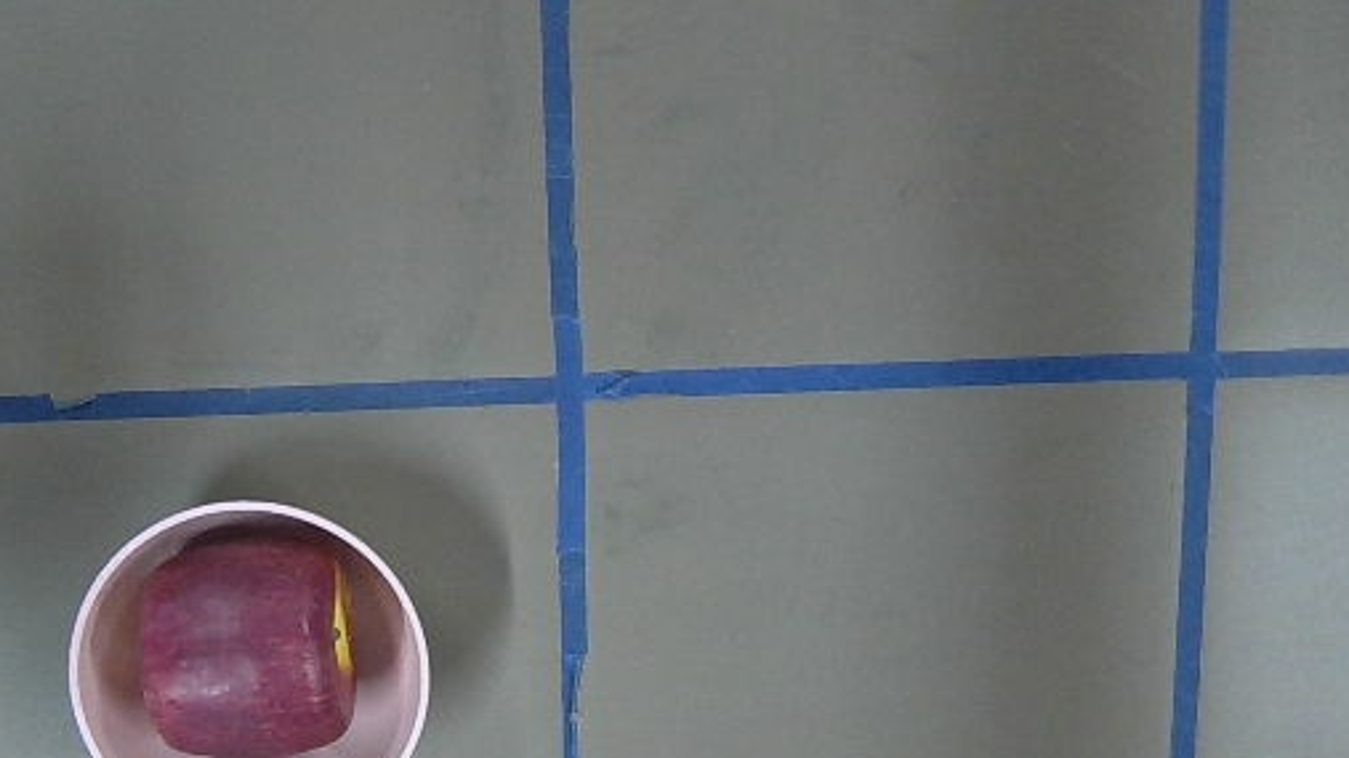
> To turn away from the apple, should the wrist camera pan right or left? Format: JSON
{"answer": "right"}
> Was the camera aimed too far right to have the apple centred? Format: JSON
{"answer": "yes"}
